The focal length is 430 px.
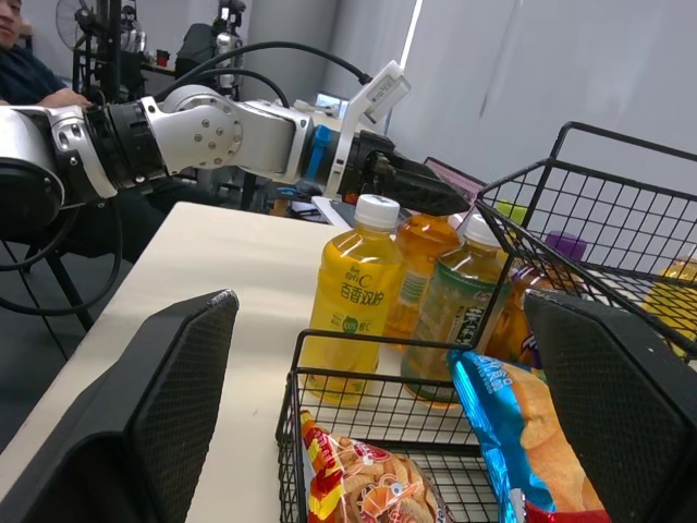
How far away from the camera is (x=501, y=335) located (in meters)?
0.36

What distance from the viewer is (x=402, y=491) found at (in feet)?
0.65

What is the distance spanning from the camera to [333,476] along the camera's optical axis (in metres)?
0.20

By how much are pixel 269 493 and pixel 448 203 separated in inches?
10.23

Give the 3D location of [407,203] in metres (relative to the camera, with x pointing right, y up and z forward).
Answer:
(0.047, 0.052, 0.369)

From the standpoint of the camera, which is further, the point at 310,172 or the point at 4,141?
the point at 310,172

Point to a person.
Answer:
(21, 74)

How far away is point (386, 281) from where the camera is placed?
1.014ft

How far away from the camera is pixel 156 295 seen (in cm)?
40.9

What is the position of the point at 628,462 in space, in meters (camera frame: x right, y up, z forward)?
(0.044, -0.032, 0.067)

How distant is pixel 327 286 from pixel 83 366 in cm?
19.0

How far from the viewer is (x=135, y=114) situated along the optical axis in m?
0.31

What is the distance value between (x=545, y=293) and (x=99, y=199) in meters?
0.33

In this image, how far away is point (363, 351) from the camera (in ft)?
1.08

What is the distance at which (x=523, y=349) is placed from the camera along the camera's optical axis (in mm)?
350

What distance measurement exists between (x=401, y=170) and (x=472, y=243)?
0.287 ft

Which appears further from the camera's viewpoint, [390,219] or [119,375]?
[390,219]

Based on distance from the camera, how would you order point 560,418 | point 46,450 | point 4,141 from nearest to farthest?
point 46,450
point 560,418
point 4,141
